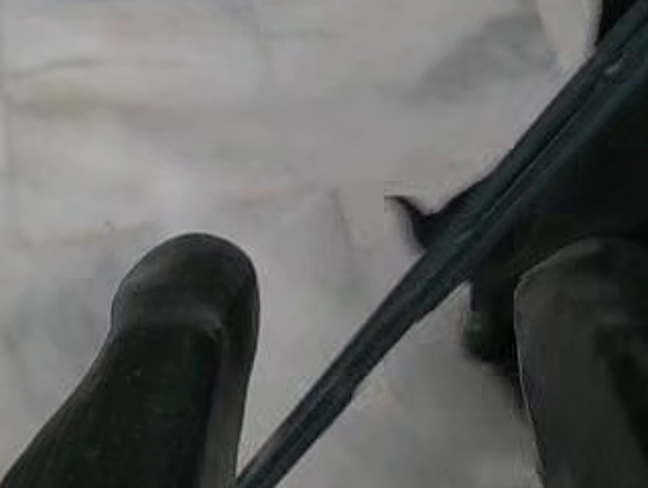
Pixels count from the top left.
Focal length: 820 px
Query: What distance separates the spot at pixel column 51, row 222 from the camera (inches)?
Result: 31.5
Query: is the spot at pixel column 29, row 301 nearer to camera compared to the spot at pixel column 137, row 45
Result: yes
Query: I want to know how far the spot at pixel column 319, row 222 is from the camera. Report lengths in inches.
Result: 32.0
Query: I want to know how far the spot at pixel column 116, row 84 is from the camera. Report lengths in inches.
Result: 34.0
